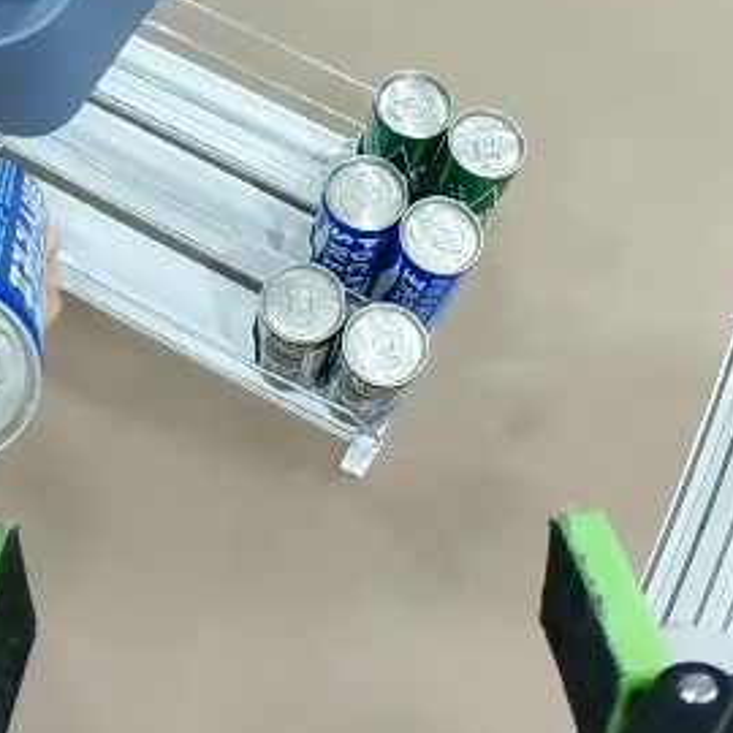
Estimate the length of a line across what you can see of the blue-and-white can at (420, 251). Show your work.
True size ≈ 4.6 cm
Edges: (395, 239), (463, 273)
Apparent size = √((463 − 395)² + (273 − 239)²) = 76 px
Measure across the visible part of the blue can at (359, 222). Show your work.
True size ≈ 4.6 cm
Edges: (321, 207), (391, 236)
Apparent size = √((391 − 321)² + (236 − 207)²) = 76 px
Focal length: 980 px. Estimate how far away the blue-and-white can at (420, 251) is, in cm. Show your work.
Distance = focal length × true size / apparent size = 980 × 4.6 / 76 = 59.3 cm
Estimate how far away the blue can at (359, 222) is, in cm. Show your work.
Distance = focal length × true size / apparent size = 980 × 4.6 / 76 = 59.3 cm
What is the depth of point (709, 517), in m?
0.80
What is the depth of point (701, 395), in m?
0.71
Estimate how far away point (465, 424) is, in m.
0.69
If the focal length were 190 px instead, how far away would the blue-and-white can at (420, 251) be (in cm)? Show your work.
Distance = focal length × true size / apparent size = 190 × 4.6 / 76 = 11.5 cm
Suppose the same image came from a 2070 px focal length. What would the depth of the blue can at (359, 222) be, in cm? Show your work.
Distance = focal length × true size / apparent size = 2070 × 4.6 / 76 = 125.3 cm
